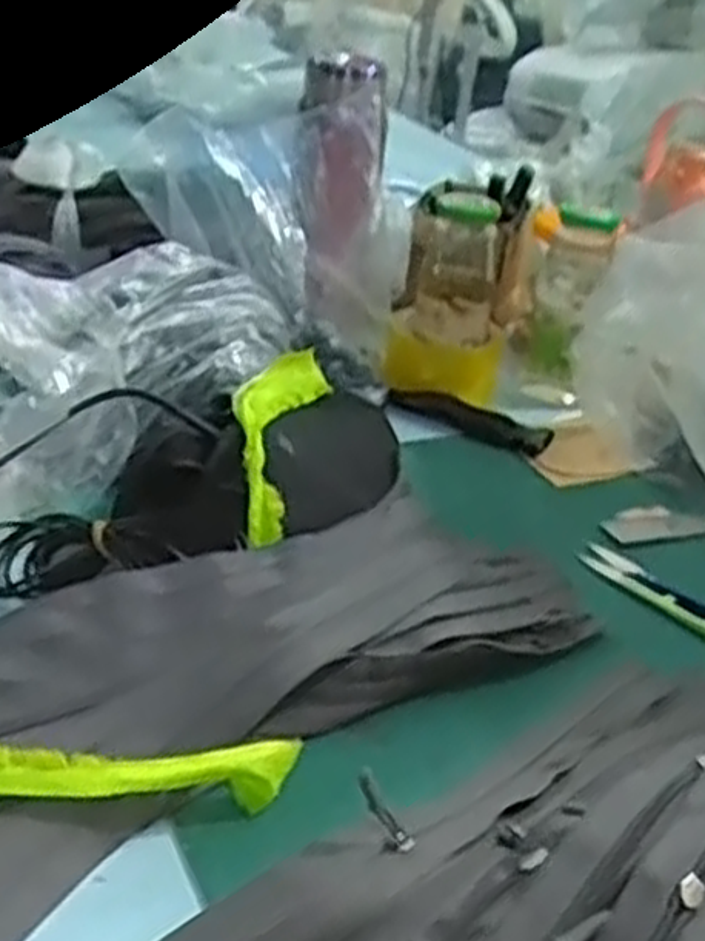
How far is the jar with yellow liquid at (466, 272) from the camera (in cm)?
96.1
